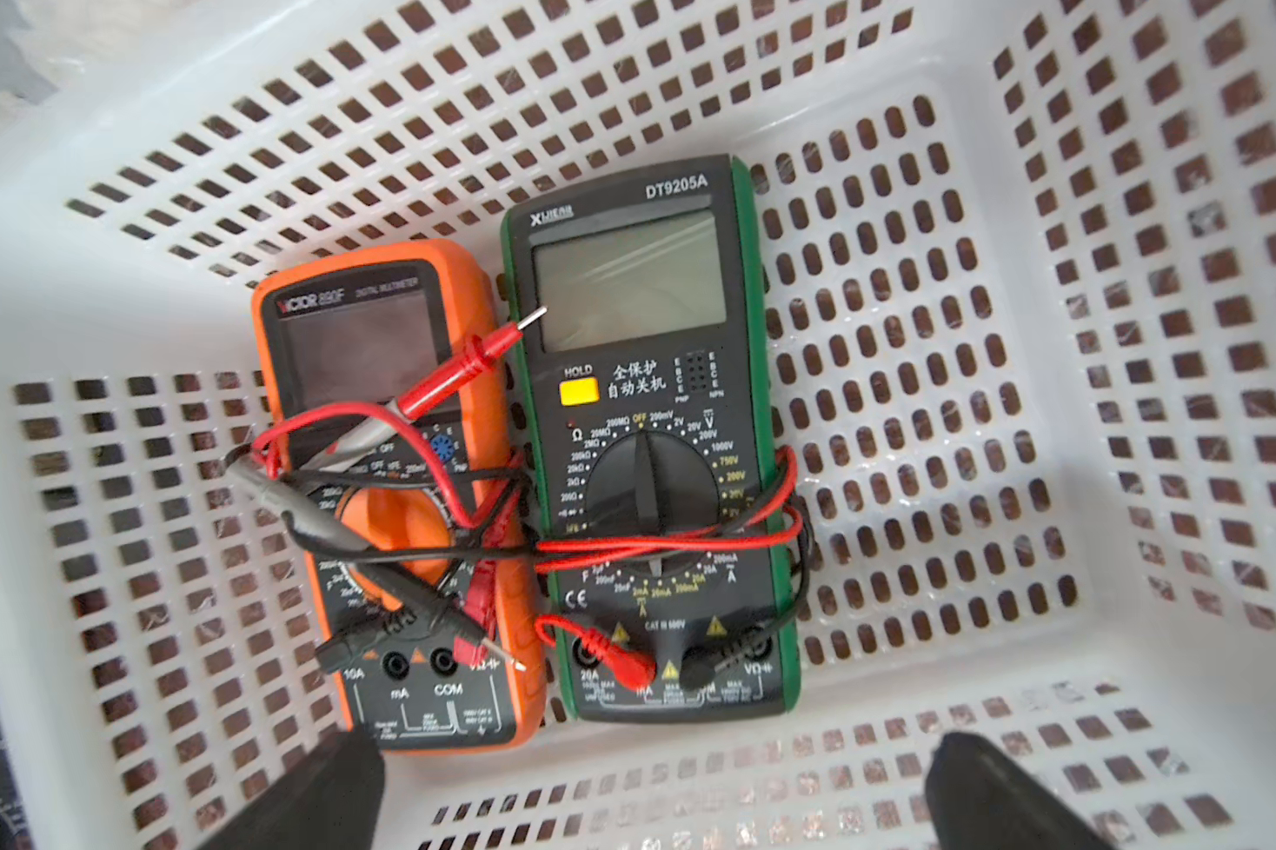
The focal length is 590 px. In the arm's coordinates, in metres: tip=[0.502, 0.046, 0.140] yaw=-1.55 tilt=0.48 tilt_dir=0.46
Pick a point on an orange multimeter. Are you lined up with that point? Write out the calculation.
Orange multimeter: at (359, 319)
Spot straight below the gripper: (717, 582)
Gap right in the picture: about -0.119 m
Gap up in the picture: about 0.078 m
Picture right, in the arm's axes = (cos(yaw), sin(yaw)) = (cos(-1.55), sin(-1.55)) = (0.021, -1.000)
Picture up, in the arm's axes = (-sin(yaw), cos(yaw)) = (1.000, 0.021)
Move = gap right * picture right + gap up * picture up = -0.119 * (0.021, -1.000) + 0.078 * (1.000, 0.021) = (0.076, 0.121) m
Goal = tip + move = (0.502, 0.046) + (0.076, 0.121) = (0.578, 0.167) m
Distance to move = sqrt(0.076^2 + 0.121^2) = 0.143 m
Lined up (within 0.02 m)? 0.143 >= 0.02, so no
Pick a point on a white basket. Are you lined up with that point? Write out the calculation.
White basket: at (1118, 138)
Spot straight below the gripper: (717, 582)
Gap right in the picture: about 0.102 m
Gap up in the picture: about 0.116 m
Picture right, in the arm's axes = (cos(yaw), sin(yaw)) = (cos(-1.55), sin(-1.55)) = (0.021, -1.000)
Picture up, in the arm's axes = (-sin(yaw), cos(yaw)) = (1.000, 0.021)
Move = gap right * picture right + gap up * picture up = 0.102 * (0.021, -1.000) + 0.116 * (1.000, 0.021) = (0.118, -0.100) m
Goal = tip + move = (0.502, 0.046) + (0.118, -0.100) = (0.620, -0.054) m
Distance to move = sqrt(0.118^2 + (-0.100)^2) = 0.155 m
Lined up (within 0.02 m)? 0.155 >= 0.02, so no
